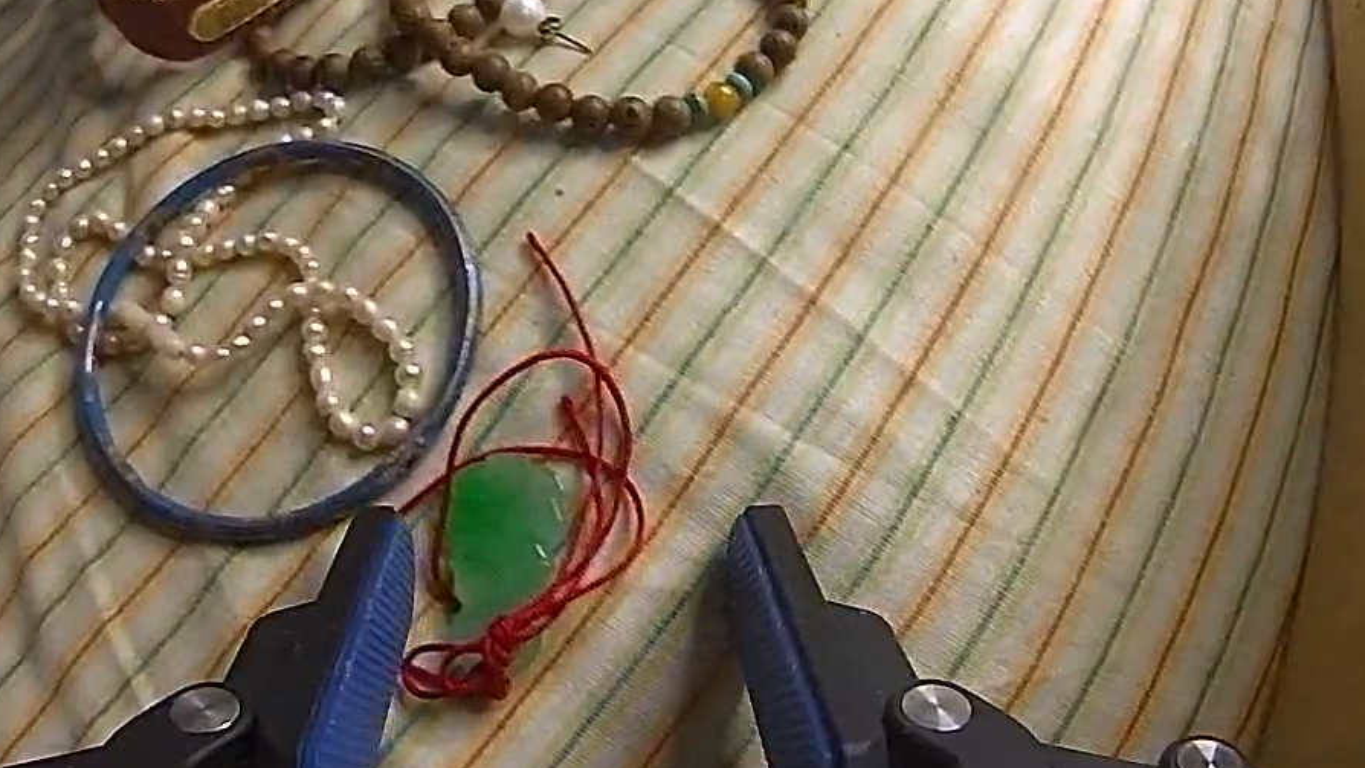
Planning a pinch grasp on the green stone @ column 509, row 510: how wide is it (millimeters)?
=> 16 millimeters
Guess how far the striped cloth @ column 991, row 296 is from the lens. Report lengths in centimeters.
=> 13.4 centimeters
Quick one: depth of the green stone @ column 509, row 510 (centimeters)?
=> 12.7 centimeters
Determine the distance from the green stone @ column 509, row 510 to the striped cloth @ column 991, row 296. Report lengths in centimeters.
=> 7.9 centimeters
